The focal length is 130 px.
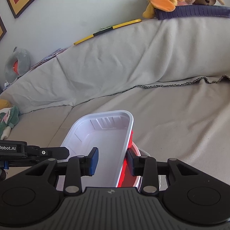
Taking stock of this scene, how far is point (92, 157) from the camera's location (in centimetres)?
10.3

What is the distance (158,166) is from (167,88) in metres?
0.459

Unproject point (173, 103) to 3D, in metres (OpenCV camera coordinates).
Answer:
(0.194, -0.040, 0.410)

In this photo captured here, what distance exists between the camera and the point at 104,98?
1.949ft

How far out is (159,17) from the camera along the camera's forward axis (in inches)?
14.87

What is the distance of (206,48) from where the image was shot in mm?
380

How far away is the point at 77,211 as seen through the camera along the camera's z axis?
0.132 feet

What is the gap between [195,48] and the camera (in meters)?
0.397

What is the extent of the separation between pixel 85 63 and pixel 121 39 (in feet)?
0.696

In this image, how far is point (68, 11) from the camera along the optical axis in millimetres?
614

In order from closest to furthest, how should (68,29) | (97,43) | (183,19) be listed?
(183,19)
(97,43)
(68,29)

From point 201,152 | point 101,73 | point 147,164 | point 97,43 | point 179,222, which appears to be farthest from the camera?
point 101,73

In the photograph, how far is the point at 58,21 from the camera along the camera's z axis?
0.669 meters

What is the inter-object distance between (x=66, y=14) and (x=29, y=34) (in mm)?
400

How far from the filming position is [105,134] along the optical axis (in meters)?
0.209

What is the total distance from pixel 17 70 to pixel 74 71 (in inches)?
27.85

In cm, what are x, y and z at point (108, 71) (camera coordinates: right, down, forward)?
(-3.1, -19.8, 58.4)

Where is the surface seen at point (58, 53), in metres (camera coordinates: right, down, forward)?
(-0.310, -0.339, 0.624)

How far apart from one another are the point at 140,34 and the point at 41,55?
824mm

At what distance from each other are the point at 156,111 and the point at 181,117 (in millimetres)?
89

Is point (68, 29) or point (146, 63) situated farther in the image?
point (68, 29)

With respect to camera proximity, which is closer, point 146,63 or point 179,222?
point 179,222

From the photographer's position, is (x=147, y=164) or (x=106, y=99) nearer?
(x=147, y=164)
